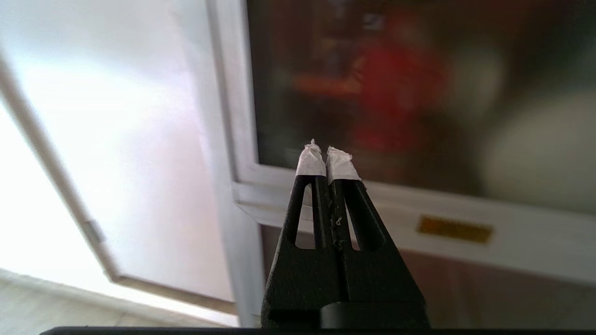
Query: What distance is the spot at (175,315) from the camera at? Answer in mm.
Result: 1159 millimeters
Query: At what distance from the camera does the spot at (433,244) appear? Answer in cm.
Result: 39.9 centimeters
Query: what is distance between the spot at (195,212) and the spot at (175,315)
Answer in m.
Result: 0.587 meters
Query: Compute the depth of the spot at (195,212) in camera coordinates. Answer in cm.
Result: 83.4 centimeters
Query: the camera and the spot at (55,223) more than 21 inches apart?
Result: yes
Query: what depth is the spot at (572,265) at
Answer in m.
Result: 0.375 meters
